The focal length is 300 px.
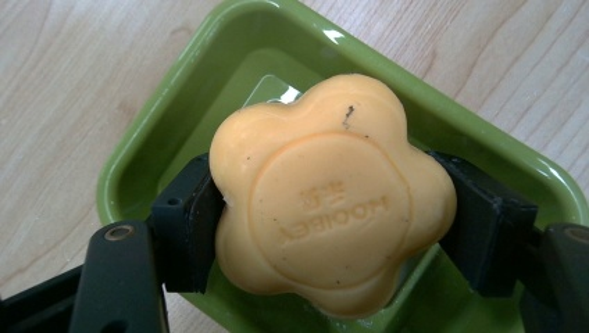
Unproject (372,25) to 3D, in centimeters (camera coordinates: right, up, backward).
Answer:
(3.2, 5.9, -12.5)

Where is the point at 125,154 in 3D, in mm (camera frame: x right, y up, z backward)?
(-50, 4, -90)

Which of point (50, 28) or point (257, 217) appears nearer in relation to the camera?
point (257, 217)

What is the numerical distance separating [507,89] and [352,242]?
0.341 feet

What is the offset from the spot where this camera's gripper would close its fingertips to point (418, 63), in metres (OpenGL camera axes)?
(0.041, 0.050, -0.009)

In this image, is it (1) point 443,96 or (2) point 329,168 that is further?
(1) point 443,96

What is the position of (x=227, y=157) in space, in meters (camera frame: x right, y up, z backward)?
(-0.015, 0.002, -0.065)

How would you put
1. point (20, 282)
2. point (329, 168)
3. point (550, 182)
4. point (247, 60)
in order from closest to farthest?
point (329, 168) → point (550, 182) → point (247, 60) → point (20, 282)

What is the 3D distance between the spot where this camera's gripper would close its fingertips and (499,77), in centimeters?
8.5

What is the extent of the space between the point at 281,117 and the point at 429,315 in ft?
0.282

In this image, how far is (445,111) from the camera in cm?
8.6

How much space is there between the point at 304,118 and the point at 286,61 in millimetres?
53

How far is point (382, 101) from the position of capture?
0.062 m

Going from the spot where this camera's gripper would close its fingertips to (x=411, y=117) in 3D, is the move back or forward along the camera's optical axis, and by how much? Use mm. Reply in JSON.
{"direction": "back", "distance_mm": 19}

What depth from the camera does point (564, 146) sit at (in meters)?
0.118

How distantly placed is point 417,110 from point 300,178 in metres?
0.050

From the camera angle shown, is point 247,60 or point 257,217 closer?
point 257,217

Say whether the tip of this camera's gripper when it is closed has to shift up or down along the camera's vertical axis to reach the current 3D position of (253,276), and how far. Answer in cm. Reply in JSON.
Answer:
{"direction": "down", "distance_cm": 1.8}

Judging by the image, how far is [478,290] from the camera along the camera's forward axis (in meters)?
0.066

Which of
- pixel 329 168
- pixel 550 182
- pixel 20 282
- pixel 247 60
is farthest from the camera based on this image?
pixel 20 282

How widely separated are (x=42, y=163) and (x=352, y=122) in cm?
14.0

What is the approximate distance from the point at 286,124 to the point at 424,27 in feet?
0.312

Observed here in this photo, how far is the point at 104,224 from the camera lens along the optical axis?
89mm

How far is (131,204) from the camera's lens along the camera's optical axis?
0.097 m

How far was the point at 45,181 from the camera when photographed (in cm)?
12.9

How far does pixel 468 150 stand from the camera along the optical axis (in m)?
0.090

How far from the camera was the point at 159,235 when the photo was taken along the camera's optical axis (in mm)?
65
